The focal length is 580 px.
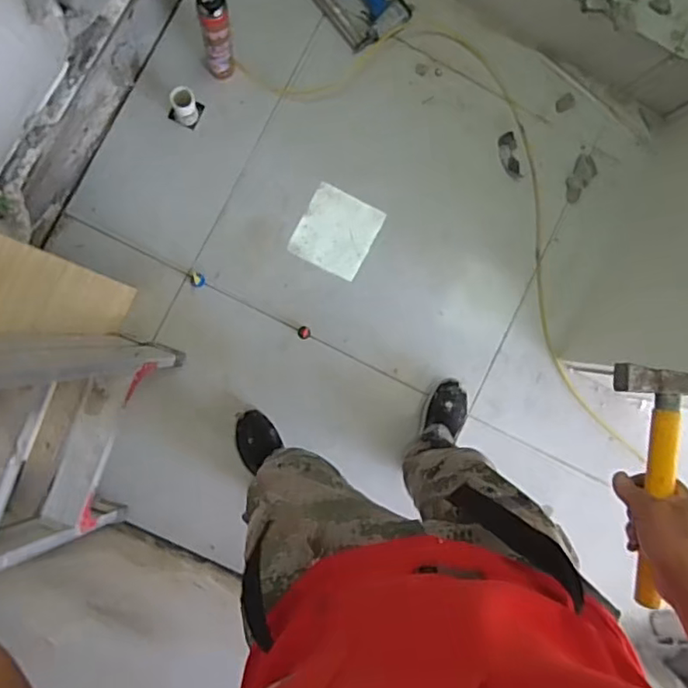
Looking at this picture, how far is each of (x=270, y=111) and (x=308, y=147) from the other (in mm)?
131

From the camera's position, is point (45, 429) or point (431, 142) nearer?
point (45, 429)

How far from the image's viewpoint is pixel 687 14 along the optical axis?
1.36m

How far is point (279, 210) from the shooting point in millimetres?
1450

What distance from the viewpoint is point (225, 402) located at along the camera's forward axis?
1.42 metres

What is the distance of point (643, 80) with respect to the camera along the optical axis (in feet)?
4.85

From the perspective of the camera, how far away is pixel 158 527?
1397mm

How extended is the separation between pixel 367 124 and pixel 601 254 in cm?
73.7

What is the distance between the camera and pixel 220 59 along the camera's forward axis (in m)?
1.33

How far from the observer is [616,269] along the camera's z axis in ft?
5.29

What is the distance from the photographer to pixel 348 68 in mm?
1458

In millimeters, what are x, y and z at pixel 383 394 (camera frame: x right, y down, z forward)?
(99, 125, 1482)

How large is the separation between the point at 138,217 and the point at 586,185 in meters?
1.19

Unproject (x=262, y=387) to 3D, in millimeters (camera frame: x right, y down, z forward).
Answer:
(-200, 105, 1439)

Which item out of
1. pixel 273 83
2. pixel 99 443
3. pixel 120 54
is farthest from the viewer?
pixel 273 83

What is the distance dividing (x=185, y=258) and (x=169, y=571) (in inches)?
28.93

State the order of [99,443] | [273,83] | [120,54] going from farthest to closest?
[273,83]
[120,54]
[99,443]

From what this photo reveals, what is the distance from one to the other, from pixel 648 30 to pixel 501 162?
1.418 ft

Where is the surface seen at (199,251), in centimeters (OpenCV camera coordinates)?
(-36.8, -23.7, 146.5)

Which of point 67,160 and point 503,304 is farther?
point 503,304

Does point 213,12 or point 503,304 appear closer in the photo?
point 213,12

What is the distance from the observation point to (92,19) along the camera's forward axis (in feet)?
3.65

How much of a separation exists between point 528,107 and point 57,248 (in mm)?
1268
